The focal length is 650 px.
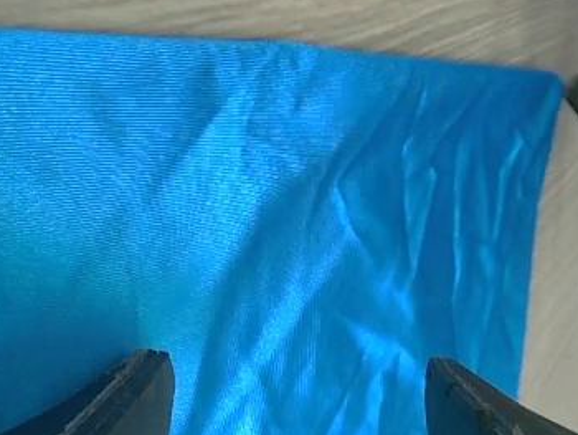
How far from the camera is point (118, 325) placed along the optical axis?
14.4 cm

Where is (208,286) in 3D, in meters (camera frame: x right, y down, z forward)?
(-0.020, 0.018, 0.166)

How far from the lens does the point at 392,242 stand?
243 mm

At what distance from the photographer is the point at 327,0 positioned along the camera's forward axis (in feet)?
0.637

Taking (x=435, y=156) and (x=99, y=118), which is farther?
(x=435, y=156)

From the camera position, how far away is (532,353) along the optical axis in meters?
0.419

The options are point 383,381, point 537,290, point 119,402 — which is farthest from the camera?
point 537,290

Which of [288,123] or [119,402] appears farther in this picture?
[288,123]

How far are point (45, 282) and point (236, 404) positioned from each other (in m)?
0.074

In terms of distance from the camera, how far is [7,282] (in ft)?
0.402

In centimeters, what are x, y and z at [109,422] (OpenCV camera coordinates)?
(-2.9, 3.3, 10.4)

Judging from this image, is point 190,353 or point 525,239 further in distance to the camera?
point 525,239

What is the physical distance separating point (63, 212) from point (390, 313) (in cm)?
14.9

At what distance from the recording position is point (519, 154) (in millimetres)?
343

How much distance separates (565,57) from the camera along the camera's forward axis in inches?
15.29

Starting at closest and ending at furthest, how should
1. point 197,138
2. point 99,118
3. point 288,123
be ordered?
1. point 99,118
2. point 197,138
3. point 288,123

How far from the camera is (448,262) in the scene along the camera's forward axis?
287mm

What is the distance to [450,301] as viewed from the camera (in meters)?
0.294

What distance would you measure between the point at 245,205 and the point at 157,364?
5.1cm

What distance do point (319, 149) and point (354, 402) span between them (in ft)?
0.316

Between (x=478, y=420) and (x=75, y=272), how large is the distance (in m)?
0.084

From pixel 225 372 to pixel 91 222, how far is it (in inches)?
2.43

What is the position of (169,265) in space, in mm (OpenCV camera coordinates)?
(-28, 12, 155)
